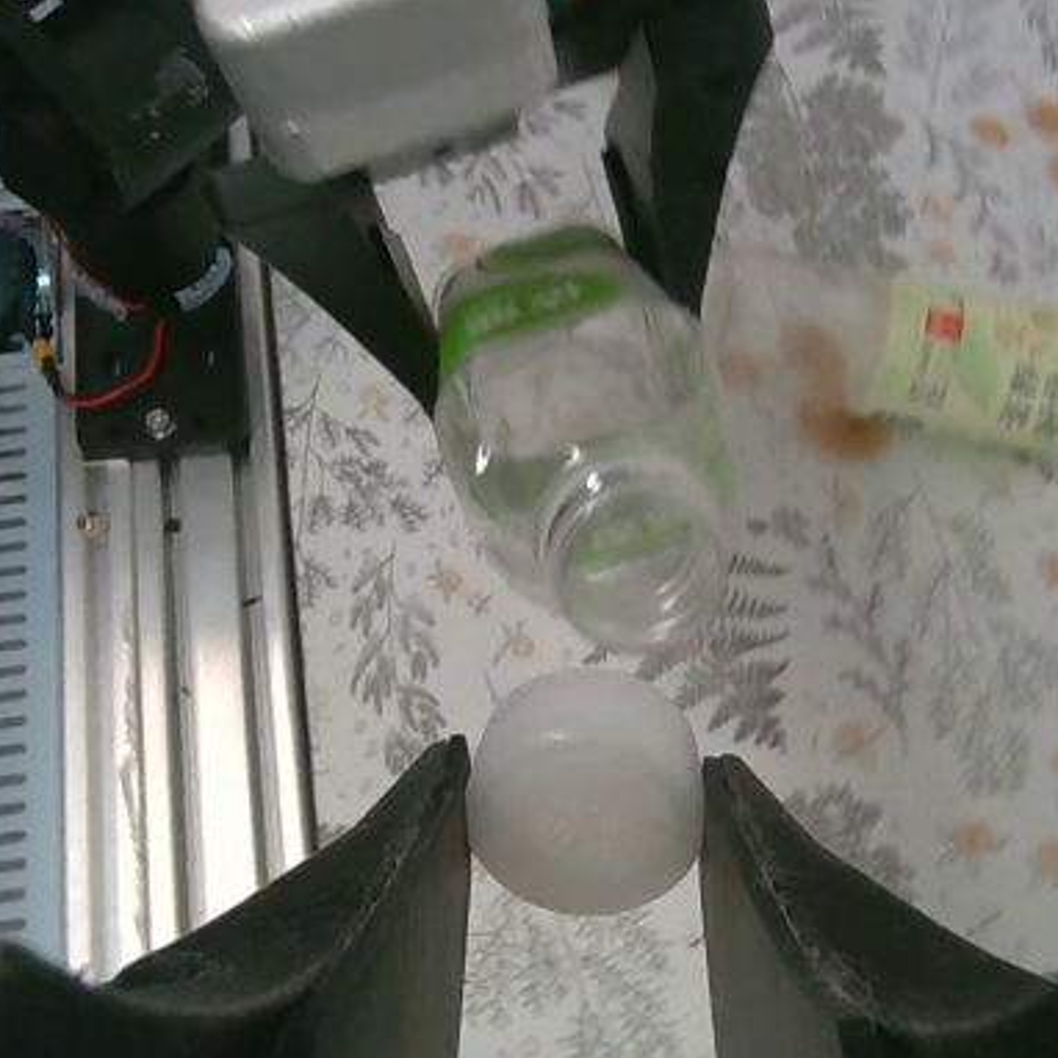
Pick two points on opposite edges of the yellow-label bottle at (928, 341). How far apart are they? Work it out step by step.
Actual size ≈ 6.2 cm
Edges: (913, 428), (939, 284)
Size in the image = √((939 - 913)² + (428 - 284)²) = 146 px
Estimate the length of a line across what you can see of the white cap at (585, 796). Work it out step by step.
Actual size ≈ 3.3 cm
Edges: (585, 668), (585, 915)
Size in the image = 915 - 668 = 247 px
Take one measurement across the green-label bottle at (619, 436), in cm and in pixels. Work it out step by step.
Actual size ≈ 5.3 cm
Edges: (451, 473), (716, 416)
Size in the image = √((716 - 451)² + (473 - 416)²) = 271 px
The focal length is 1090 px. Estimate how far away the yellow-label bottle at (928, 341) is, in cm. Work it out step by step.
Depth = focal length · actual size / size in the image = 1090 · 6.2 / 146 = 46.3 cm
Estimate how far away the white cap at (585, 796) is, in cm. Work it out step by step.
Depth = focal length · actual size / size in the image = 1090 · 3.3 / 247 = 14.6 cm
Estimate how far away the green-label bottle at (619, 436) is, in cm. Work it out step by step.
Depth = focal length · actual size / size in the image = 1090 · 5.3 / 271 = 21.3 cm
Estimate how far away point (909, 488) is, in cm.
50.1
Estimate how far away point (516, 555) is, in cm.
21.2
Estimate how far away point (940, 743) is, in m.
0.46
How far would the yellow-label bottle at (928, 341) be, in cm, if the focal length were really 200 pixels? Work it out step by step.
Depth = focal length · actual size / size in the image = 200 · 6.2 / 146 = 8.5 cm
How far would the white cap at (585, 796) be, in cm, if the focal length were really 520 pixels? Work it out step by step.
Depth = focal length · actual size / size in the image = 520 · 3.3 / 247 = 6.9 cm
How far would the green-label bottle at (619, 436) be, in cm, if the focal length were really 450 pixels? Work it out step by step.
Depth = focal length · actual size / size in the image = 450 · 5.3 / 271 = 8.8 cm
